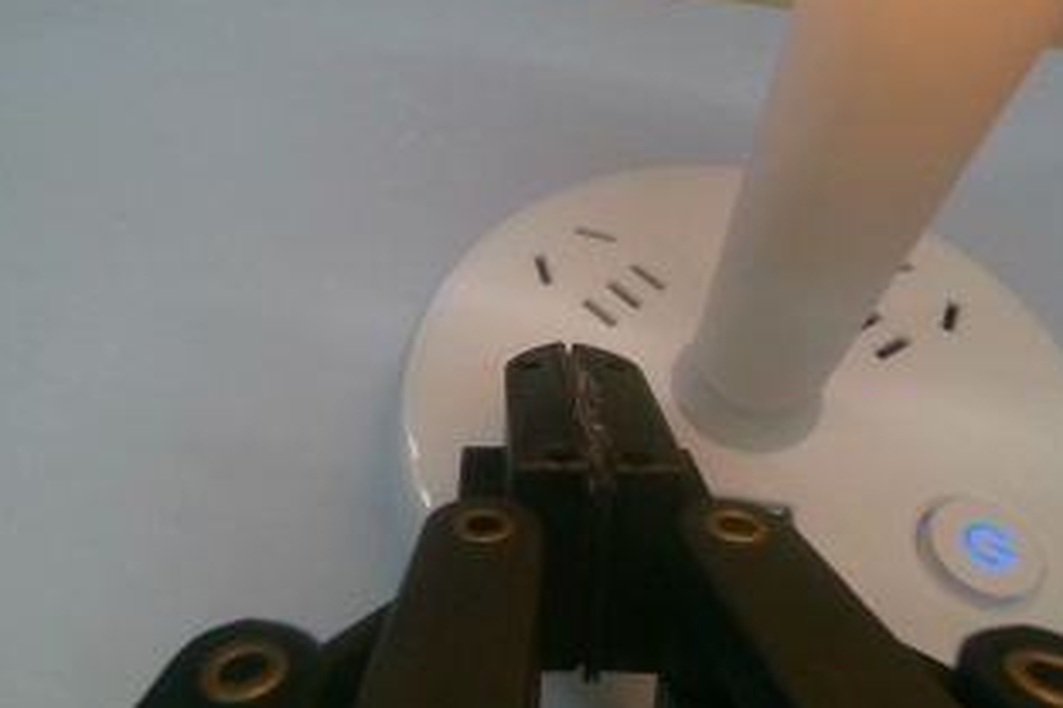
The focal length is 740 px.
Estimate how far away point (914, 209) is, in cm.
8.0
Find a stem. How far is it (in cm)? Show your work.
Location: (860, 182)
Edge pixels: (763, 111), (933, 218)
Size in the image = sqrt((933 - 763)^2 + (218 - 111)^2) = 201 px
Real size ≈ 2.2 cm
Distance from the camera = focal length * real size / size in the image = 740 * 2.2 / 201 = 8.1 cm
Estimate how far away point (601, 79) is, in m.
0.23
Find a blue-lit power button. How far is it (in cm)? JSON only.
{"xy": [982, 542], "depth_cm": 10.9}
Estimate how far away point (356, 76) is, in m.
0.23
